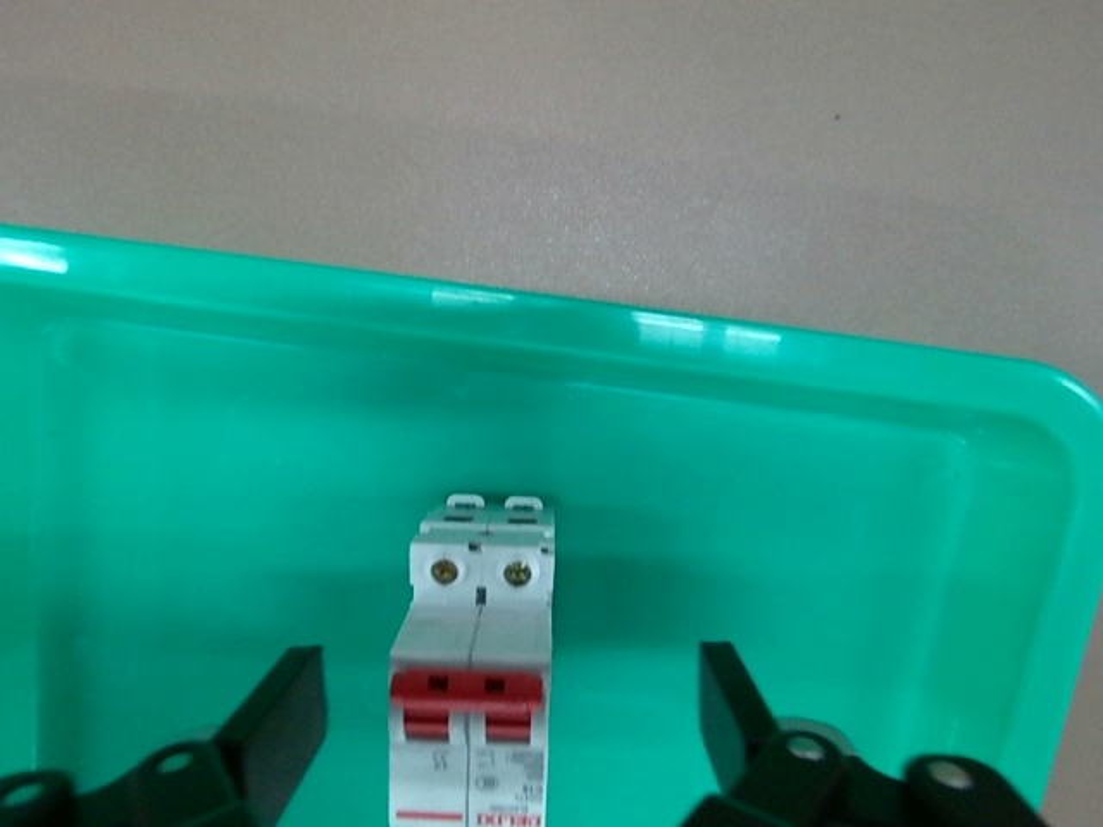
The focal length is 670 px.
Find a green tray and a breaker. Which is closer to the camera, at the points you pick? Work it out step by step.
Green tray: pixel (776, 500), depth ~ 20.4 cm
Breaker: pixel (474, 664), depth ~ 14.2 cm
Compare the depths: 14.2 < 20.4
Closer to the camera: breaker
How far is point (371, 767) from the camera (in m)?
0.22
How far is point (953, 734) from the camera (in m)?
0.20
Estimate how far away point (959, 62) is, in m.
0.18
